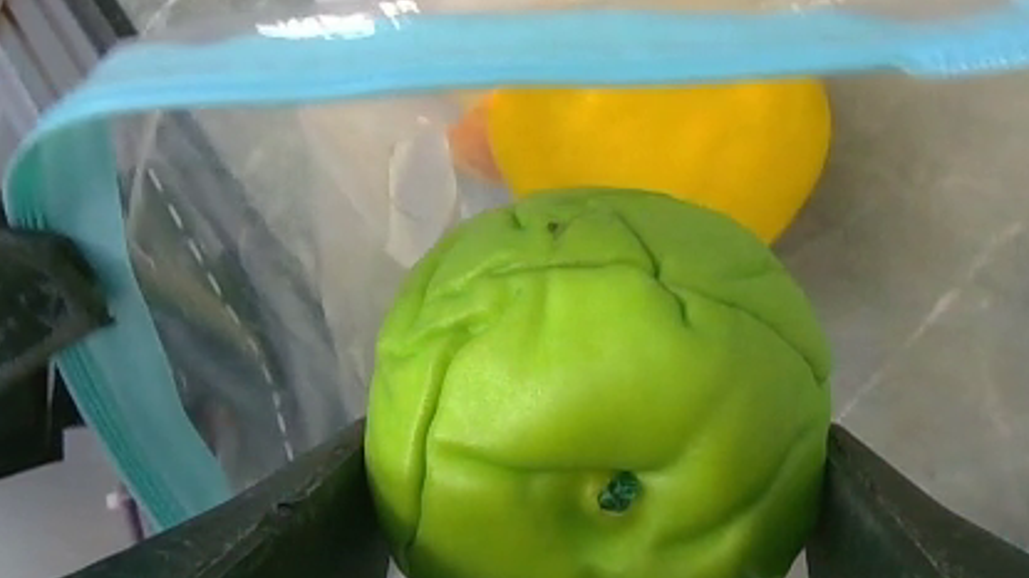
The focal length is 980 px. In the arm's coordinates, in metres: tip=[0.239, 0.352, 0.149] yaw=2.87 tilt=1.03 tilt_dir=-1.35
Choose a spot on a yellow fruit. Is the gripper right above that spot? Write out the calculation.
Yellow fruit: pixel (725, 147)
Spot straight below the gripper: (931, 385)
Error right in the picture ≈ -0.018 m
Error up in the picture ≈ 0.055 m
Picture right, in the arm's axes = (cos(yaw), sin(yaw)) = (cos(2.87), sin(2.87)) = (-0.963, 0.268)
Picture up, in the arm's axes = (-sin(yaw), cos(yaw)) = (-0.268, -0.963)
Move = error right × picture right + error up × picture up = -0.018 × (-0.963, 0.268) + 0.055 × (-0.268, -0.963) = (0.003, -0.058) m
New position = tip + move = (0.239, 0.352) + (0.003, -0.058) = (0.242, 0.294) m
Distance to move = √(0.003² + (-0.058)²) = 0.058 m
Lined up (within 0.02 m)? 0.058 ≥ 0.02, so no
